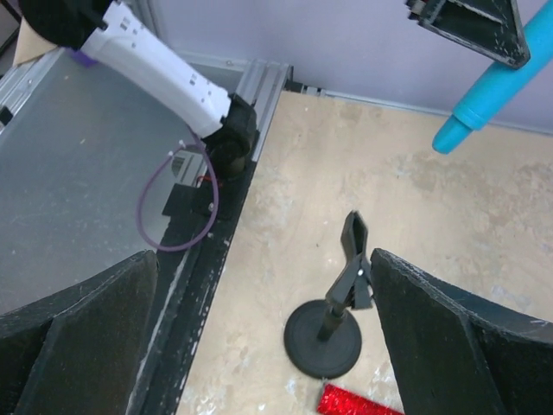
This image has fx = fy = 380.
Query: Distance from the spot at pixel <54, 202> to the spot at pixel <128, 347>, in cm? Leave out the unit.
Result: 62.2
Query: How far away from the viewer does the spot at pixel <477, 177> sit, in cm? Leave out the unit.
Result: 68.2
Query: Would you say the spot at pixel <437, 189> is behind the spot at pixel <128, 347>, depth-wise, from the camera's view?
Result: Yes
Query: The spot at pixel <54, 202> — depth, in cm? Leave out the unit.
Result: 63.7
